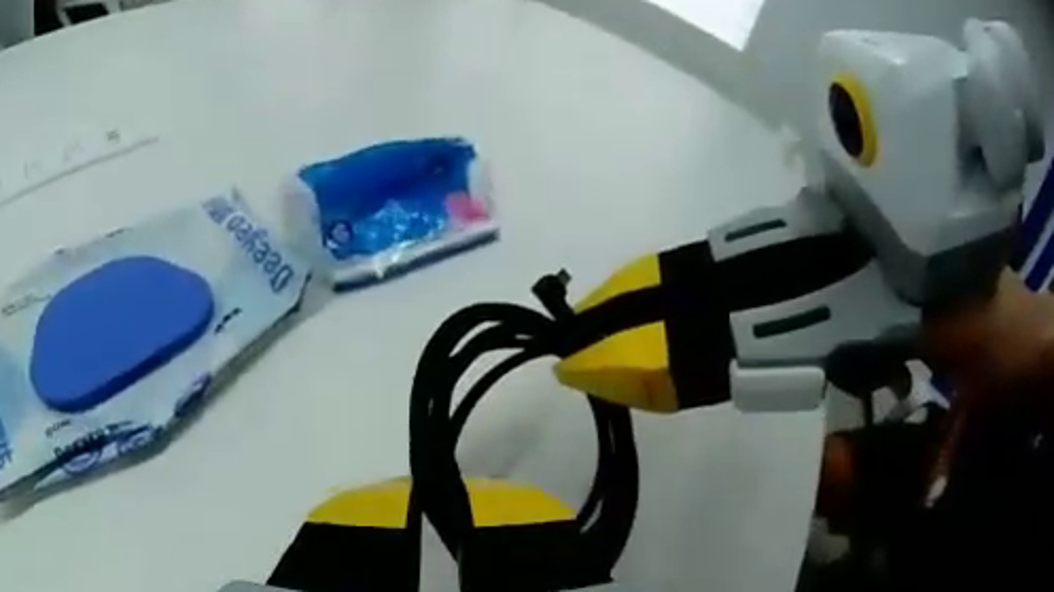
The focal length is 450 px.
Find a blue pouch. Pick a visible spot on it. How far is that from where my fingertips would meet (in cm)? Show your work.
Where the fingertips would meet: at (459, 430), depth ≈ 12.4 cm
Blue pouch: at (401, 206), depth ≈ 27.5 cm
Ahead = object depth - fingertip depth = 27.5 - 12.4 = 15.1 cm
Right of the fingertips ≈ -3.8 cm
Down from the fingertips ≈ -8.1 cm
Distance = sqrt(ahead^2 + right^2 + down^2) = sqrt(15.1^2 + (-3.8)^2 + (-8.1)^2) = 17.6 cm
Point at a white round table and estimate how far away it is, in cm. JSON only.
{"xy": [603, 132], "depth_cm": 46.6}
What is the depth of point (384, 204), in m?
0.271
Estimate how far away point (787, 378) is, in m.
0.105
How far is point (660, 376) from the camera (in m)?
0.135
